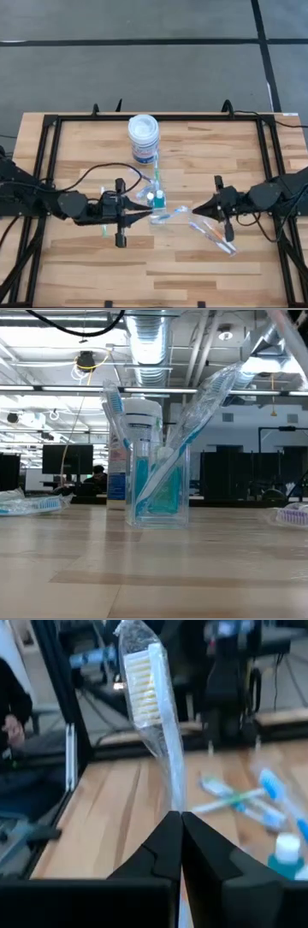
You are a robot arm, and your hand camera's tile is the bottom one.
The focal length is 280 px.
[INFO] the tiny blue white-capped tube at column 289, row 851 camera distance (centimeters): 27.1
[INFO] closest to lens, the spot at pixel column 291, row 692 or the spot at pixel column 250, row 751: spot at pixel column 250, row 751
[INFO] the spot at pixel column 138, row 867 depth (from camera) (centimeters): 6.3
